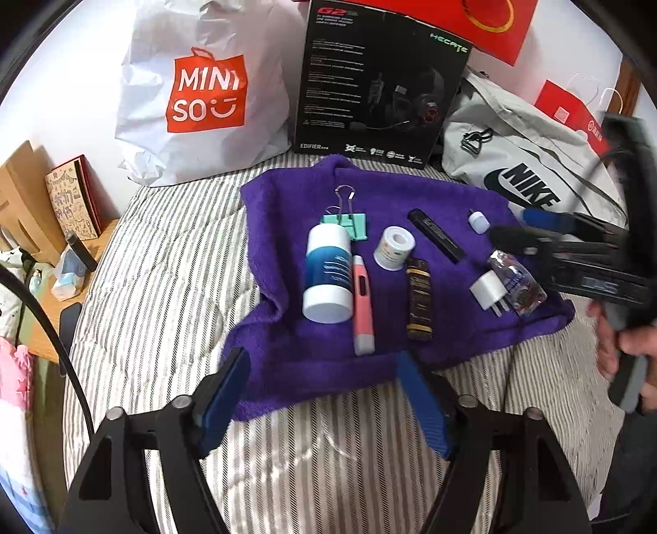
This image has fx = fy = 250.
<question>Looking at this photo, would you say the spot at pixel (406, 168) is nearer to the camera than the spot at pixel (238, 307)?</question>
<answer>no</answer>
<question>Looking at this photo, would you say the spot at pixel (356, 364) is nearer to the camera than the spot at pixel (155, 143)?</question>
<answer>yes</answer>
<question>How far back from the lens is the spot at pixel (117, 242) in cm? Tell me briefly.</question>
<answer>Roughly 21.8 cm.</answer>
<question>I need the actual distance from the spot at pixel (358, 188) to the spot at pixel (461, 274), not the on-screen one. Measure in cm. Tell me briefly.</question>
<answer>Roughly 14.7 cm in a straight line.</answer>
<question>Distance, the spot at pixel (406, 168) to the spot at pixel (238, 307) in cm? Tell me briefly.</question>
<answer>About 32.3 cm.</answer>
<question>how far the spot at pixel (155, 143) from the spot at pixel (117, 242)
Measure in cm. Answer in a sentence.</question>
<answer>It comes to 12.3 cm.</answer>
